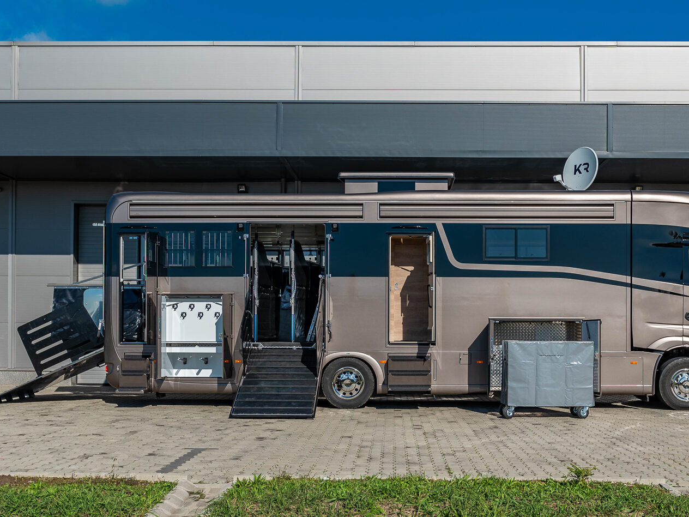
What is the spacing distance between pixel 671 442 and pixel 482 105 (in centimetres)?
637

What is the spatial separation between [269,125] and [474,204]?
4.06 meters

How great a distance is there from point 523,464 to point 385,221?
4.72m

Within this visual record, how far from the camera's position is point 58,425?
9.05 m

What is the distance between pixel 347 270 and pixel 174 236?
111 inches

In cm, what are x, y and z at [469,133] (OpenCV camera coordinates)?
(224, -224, 1096)

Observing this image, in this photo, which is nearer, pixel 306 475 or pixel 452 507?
pixel 452 507

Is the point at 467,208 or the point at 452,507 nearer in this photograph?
the point at 452,507

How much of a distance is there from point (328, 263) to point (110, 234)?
3523 millimetres

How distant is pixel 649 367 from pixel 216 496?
703cm

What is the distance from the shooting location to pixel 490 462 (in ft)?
21.1

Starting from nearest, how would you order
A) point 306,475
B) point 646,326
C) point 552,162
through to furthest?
1. point 306,475
2. point 646,326
3. point 552,162

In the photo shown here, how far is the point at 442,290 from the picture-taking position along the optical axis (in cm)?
971

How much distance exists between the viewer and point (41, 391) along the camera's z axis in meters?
12.8

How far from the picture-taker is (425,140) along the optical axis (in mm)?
11059

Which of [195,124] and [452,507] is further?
[195,124]

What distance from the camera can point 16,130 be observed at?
11580 mm

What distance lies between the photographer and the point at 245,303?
10.1 meters

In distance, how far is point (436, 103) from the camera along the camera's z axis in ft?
36.1

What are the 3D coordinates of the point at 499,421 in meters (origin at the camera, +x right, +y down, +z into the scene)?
(2.26, 2.38, 8.89)

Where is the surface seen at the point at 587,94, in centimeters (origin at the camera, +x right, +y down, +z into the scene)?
(489, -330, 1212)

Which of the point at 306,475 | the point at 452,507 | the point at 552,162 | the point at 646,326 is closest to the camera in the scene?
the point at 452,507

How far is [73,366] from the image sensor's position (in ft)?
36.5
